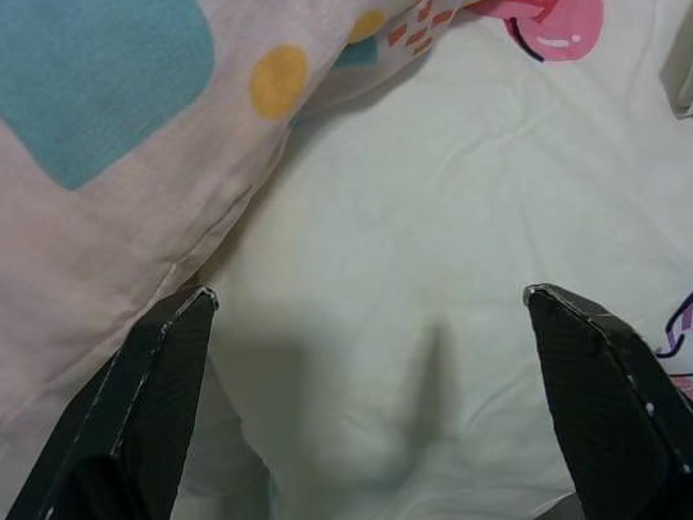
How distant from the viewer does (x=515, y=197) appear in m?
0.185

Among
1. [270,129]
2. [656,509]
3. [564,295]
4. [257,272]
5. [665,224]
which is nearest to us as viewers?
[656,509]

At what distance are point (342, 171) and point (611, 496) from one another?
124mm

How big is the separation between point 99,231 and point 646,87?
204mm

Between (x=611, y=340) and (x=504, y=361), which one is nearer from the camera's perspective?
(x=611, y=340)

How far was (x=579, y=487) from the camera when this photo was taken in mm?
88

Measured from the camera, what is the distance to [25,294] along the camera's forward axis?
0.410 ft

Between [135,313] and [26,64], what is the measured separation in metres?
0.062

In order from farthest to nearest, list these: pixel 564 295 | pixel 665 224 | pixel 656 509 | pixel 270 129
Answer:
1. pixel 665 224
2. pixel 270 129
3. pixel 564 295
4. pixel 656 509

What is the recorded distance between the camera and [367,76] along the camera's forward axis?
0.524 feet

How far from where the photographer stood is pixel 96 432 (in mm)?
68

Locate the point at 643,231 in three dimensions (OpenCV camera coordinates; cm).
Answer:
(10.8, -1.0, 19.2)

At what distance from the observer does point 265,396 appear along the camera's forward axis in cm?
18.8

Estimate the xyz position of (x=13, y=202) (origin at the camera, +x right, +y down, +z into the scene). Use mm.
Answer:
(-75, -13, 116)

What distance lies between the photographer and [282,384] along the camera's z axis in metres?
0.185

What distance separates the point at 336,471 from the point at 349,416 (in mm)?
28

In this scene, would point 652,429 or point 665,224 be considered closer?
point 652,429

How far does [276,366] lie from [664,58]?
194 millimetres

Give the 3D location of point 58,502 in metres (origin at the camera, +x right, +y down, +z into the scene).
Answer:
(-0.034, 0.028, 0.061)

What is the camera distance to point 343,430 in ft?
0.624

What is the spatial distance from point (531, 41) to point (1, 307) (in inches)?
7.81

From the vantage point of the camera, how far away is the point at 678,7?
0.221m
